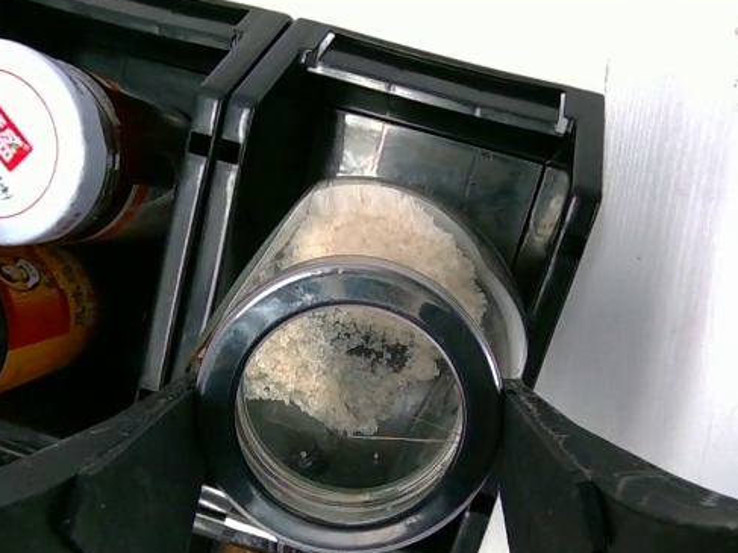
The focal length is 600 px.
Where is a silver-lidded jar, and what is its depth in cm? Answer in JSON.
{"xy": [356, 356], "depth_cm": 13.9}
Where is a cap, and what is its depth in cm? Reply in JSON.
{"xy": [9, 158], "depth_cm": 17.9}
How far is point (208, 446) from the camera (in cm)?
13.4
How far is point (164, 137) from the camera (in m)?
0.227
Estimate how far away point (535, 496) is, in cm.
10.7
